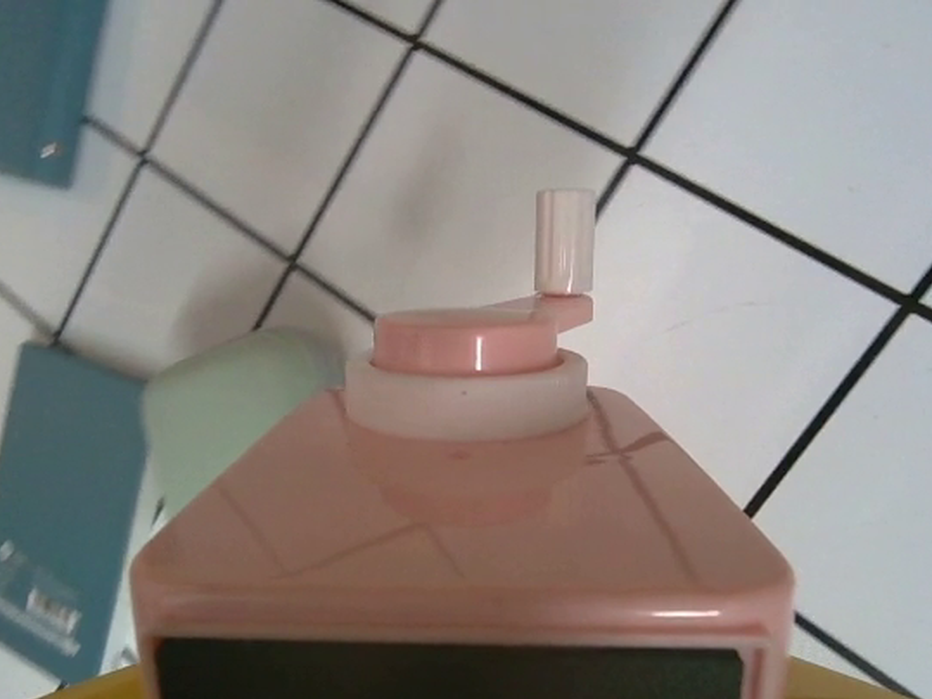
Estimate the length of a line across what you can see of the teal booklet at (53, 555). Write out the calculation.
Real size ≈ 14.8 cm
Opposite edges: (34, 661), (90, 362)
Size in pixels = √((90 - 34)² + (661 - 362)²) = 304 px
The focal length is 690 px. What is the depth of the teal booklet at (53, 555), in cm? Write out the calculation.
Depth = focal length · real size / size in pixels = 690 · 14.8 / 304 = 33.6 cm
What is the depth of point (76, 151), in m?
0.332
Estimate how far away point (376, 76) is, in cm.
27.4
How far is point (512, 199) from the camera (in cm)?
25.4
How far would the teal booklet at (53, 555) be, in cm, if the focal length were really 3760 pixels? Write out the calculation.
Depth = focal length · real size / size in pixels = 3760 · 14.8 / 304 = 183.1 cm
